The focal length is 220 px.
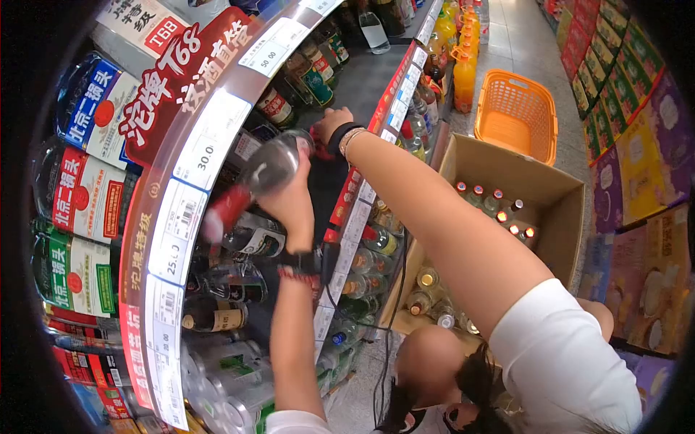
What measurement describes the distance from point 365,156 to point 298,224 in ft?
0.44

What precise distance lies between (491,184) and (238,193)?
29.27 inches

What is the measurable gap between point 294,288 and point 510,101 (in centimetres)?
106.6

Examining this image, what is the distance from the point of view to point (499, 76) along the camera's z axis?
2.060 feet

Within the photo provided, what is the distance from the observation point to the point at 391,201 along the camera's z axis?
0.25 meters

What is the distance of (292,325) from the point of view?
283 mm

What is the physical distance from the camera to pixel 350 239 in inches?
16.75

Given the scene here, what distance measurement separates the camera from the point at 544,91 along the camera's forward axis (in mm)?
565

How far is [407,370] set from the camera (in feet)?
1.07

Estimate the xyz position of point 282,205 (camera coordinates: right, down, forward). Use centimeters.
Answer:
(-12.0, -2.5, 29.9)

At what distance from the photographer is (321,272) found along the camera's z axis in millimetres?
343

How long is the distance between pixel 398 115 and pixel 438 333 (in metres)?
0.45

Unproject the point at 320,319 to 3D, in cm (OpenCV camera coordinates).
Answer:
(-9.3, 18.9, 40.2)

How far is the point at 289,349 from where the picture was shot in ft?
0.88

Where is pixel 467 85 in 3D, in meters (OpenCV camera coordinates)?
(0.428, -0.599, 0.751)

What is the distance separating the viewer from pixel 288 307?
0.29m
